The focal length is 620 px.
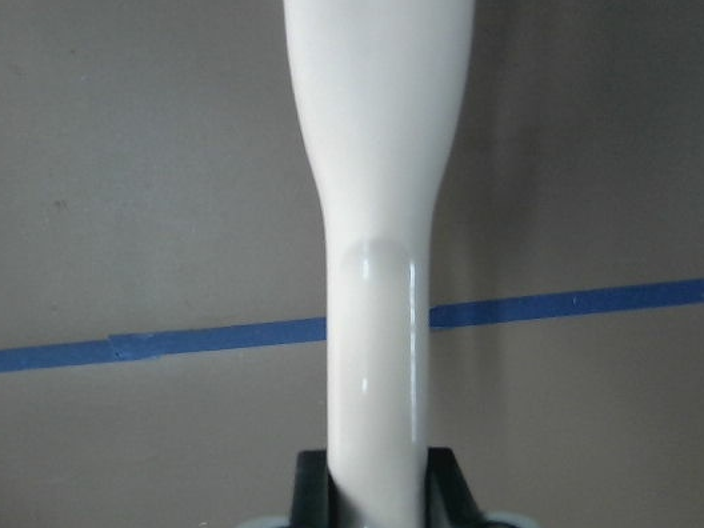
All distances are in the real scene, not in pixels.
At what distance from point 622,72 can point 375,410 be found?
0.453 ft

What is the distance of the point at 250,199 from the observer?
21.1cm

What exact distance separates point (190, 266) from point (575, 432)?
165 millimetres

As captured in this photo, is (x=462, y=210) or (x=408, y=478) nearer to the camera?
(x=408, y=478)

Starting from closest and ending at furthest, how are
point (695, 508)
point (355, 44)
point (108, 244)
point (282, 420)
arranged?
point (355, 44) → point (108, 244) → point (282, 420) → point (695, 508)

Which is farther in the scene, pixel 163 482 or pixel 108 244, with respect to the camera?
pixel 163 482

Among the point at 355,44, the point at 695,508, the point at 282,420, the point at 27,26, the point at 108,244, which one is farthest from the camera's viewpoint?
the point at 695,508

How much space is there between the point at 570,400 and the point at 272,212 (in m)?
0.14

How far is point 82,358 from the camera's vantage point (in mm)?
232

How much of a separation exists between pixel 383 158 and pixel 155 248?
0.11 metres

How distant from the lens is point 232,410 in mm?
242

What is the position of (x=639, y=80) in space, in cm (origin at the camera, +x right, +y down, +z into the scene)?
(9.2, -5.9, 20.0)

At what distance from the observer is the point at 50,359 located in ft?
0.76

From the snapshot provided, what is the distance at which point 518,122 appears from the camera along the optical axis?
0.668 ft

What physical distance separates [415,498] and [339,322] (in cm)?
4.4

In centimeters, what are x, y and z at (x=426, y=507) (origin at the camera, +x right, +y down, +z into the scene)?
(1.8, 5.8, 14.7)

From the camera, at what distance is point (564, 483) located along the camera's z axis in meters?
0.26

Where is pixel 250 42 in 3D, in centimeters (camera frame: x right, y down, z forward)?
(-3.2, -6.9, 19.1)

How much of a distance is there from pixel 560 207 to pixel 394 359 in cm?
10.7

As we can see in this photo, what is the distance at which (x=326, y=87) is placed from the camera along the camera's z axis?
0.436ft

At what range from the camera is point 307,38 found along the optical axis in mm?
132

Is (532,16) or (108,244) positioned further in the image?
(108,244)

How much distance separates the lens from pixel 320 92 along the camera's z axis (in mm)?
134
